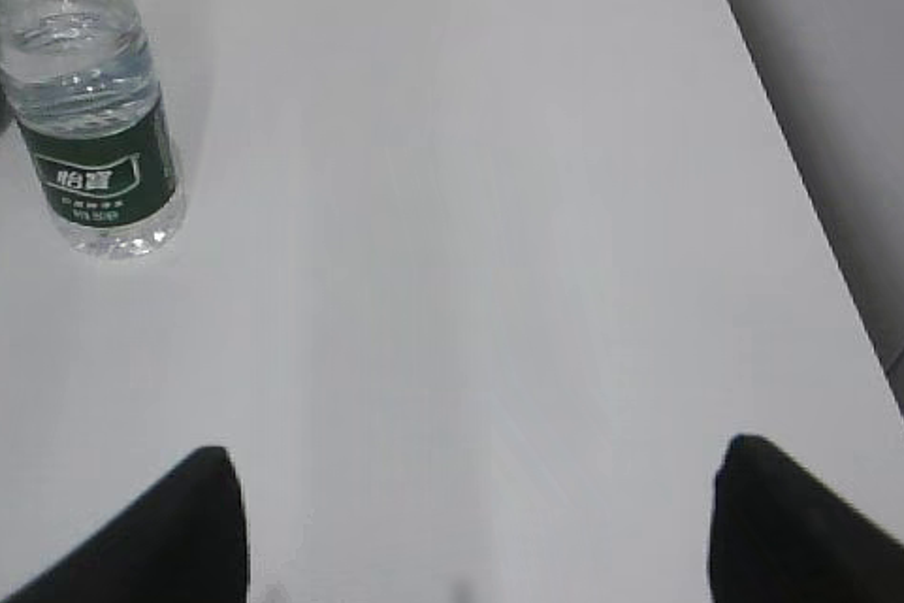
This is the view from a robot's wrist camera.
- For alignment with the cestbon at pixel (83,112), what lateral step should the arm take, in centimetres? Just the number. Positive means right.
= -14.8
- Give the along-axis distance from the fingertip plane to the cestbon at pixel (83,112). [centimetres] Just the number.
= 26.0
